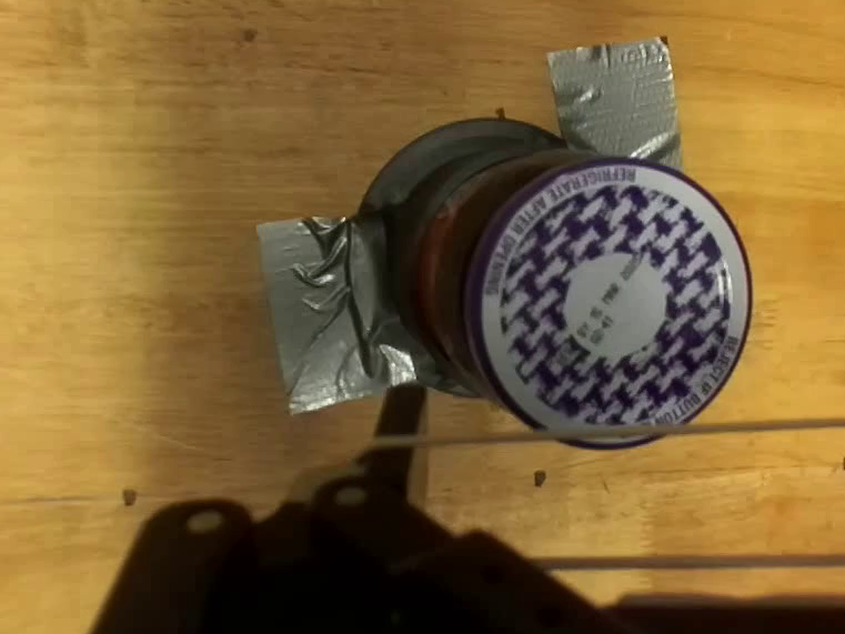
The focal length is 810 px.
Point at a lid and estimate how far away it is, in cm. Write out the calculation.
Location: (609, 272)
Endpoints: (467, 296), (750, 287)
Size in pixels = √((750 - 467)² + (296 - 287)²) = 283 px
Actual size ≈ 6.4 cm
Distance from the camera = focal length · actual size / size in pixels = 810 · 6.4 / 283 = 18.3 cm
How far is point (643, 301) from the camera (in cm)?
17.8
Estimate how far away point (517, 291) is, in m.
0.172
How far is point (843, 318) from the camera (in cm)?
34.4
